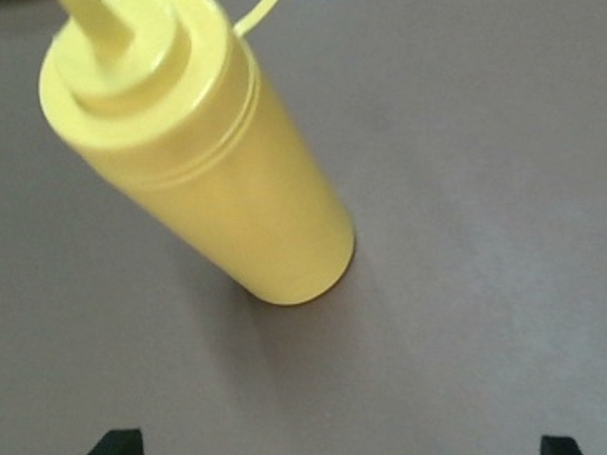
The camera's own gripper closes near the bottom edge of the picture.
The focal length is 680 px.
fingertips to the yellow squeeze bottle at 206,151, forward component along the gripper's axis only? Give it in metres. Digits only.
0.048

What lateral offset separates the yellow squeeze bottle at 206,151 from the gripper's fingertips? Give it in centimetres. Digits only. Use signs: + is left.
4.5

